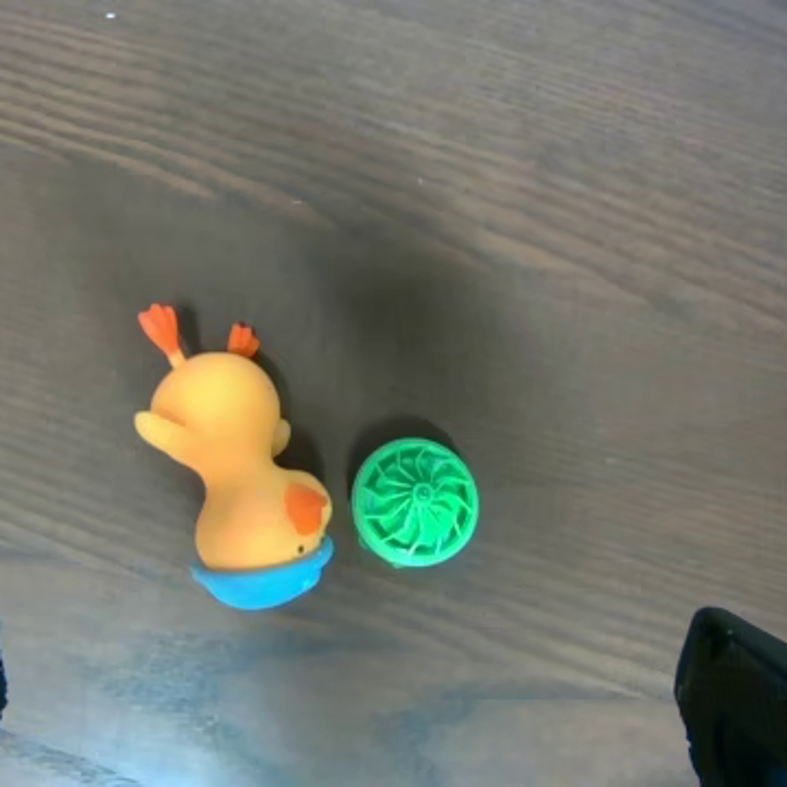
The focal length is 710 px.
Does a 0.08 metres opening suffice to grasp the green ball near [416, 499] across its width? Yes
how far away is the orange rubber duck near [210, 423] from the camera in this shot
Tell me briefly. That's 0.27 metres.
